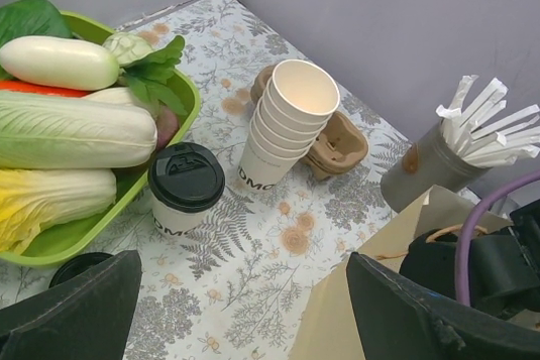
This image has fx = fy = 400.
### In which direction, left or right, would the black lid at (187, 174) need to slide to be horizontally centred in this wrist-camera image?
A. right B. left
A

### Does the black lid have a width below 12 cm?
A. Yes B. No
A

